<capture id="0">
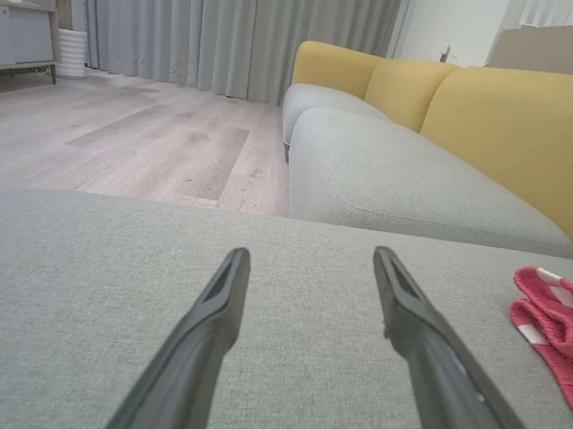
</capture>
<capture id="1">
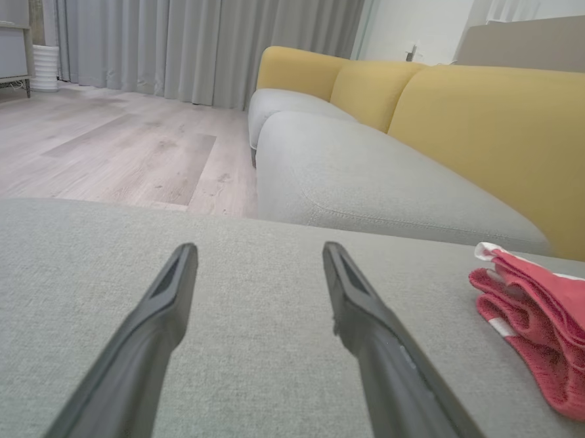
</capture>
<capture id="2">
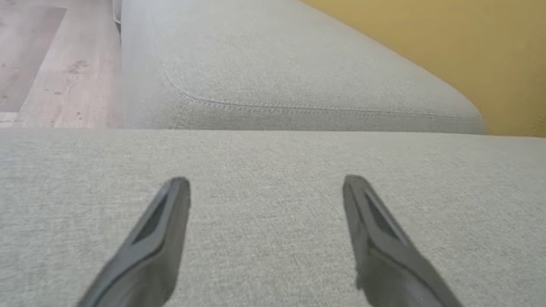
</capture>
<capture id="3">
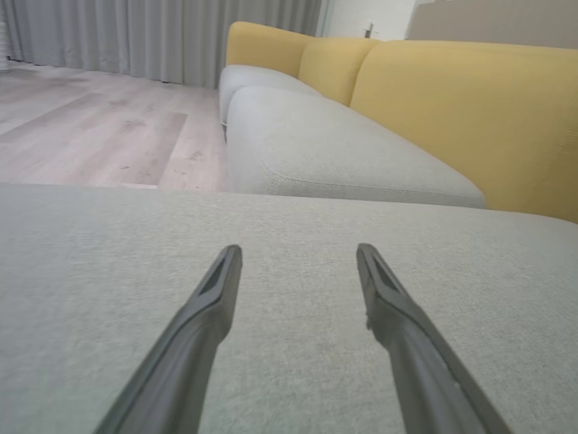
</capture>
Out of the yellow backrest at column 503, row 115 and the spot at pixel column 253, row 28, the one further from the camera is the spot at pixel column 253, row 28.
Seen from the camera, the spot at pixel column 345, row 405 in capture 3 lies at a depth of 0.5 feet.
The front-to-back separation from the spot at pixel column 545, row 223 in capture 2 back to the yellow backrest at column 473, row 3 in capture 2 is 1.6 feet.
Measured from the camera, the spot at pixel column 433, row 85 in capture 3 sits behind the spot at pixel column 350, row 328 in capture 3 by 2.5 feet.
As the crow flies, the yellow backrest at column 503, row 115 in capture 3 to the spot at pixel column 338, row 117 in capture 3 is 1.5 feet.
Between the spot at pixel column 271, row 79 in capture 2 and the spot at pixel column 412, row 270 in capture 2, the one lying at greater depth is the spot at pixel column 271, row 79 in capture 2.
